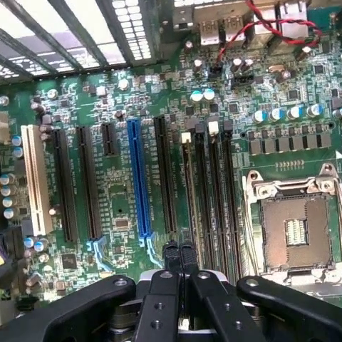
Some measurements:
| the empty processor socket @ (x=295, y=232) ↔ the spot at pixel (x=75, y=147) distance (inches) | 7 |
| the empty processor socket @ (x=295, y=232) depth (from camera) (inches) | 9 |
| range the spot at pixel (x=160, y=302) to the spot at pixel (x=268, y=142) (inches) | 6 |
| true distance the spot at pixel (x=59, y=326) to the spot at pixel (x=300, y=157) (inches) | 8 |
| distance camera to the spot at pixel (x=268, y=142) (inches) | 8 |
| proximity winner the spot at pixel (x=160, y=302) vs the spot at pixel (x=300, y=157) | spot at pixel (x=160, y=302) |
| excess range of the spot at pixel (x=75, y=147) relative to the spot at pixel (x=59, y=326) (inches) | 6 |
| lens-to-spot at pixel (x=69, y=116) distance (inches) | 9 |
